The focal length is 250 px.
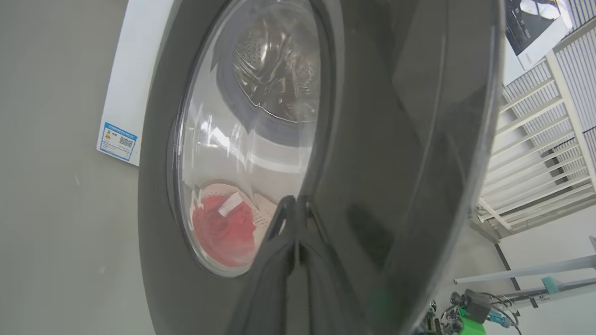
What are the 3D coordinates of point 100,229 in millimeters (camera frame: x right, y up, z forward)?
(-459, -145, 559)

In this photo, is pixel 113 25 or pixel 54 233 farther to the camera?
pixel 113 25

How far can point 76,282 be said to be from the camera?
0.486 metres

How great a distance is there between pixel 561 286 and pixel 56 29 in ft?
7.019

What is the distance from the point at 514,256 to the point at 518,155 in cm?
90.2

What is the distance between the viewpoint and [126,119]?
536 mm

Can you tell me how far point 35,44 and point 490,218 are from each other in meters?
2.885

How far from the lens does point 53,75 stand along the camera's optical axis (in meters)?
0.654

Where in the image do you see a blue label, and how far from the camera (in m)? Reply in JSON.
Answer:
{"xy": [117, 141], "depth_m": 0.595}

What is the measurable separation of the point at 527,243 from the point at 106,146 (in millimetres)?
2734

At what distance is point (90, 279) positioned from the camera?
504 millimetres

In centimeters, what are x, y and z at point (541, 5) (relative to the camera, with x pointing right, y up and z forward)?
(39.3, 26.0, 36.7)

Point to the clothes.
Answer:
[221,232]

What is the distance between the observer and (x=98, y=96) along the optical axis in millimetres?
704

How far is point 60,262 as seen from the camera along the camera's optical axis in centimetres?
48.7

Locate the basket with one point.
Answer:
[264, 208]

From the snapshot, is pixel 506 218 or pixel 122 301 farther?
pixel 506 218

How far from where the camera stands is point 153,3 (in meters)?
0.373

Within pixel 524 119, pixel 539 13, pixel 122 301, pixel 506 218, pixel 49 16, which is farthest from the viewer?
pixel 506 218

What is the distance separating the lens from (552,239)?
1.795 meters
